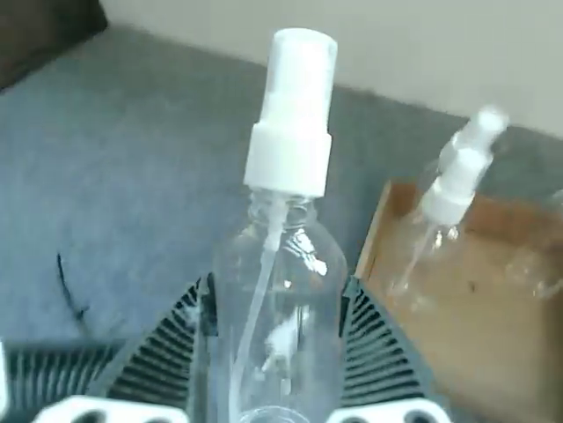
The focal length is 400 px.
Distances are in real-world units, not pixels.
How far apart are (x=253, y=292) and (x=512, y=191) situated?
0.325 metres

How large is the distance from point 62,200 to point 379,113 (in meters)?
0.353

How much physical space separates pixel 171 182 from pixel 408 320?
0.266 m

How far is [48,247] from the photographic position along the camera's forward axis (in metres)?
0.376

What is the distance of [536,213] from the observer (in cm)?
30.4

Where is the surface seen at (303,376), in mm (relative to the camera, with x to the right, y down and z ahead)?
(3, 53, 129)

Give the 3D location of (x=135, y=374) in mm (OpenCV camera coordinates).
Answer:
(-33, 34, 84)

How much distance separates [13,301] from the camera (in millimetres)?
342

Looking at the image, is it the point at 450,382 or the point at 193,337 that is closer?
the point at 193,337

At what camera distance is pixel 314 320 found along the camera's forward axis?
12.2 cm

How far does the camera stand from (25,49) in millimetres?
592

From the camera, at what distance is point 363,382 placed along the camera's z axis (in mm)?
86

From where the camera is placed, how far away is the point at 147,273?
0.347 m

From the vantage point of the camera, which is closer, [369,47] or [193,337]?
[193,337]

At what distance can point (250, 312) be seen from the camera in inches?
4.81

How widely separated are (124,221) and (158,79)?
24.1cm

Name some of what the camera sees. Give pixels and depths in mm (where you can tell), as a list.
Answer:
- shallow brown cardboard box (467,334): 288 mm
- clear round bottle (277,265)

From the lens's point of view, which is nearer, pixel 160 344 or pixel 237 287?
pixel 160 344
